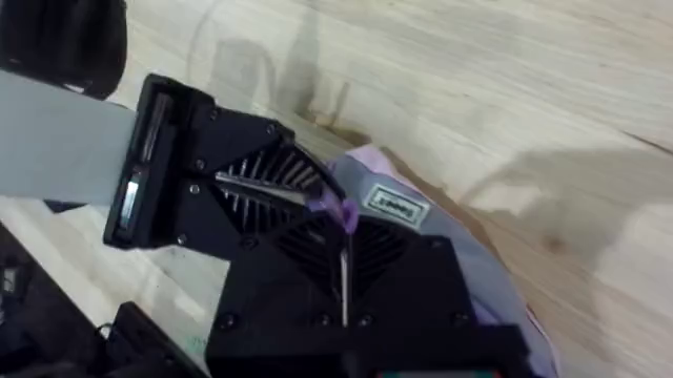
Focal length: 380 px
depth to the point at <650, 254> ... 24 cm
the point at <43, 300> camera distance ... 195 cm
the point at <653, 28> ↔ the point at <484, 237> distance ... 17 cm
distance camera to the point at <653, 28> ... 24 cm
closer to viewer the point at <440, 155> vs the point at <599, 147> ... the point at <599, 147>
the point at <452, 226> depth (from camera) ... 25 cm
the point at <484, 237> distance from lens ... 28 cm
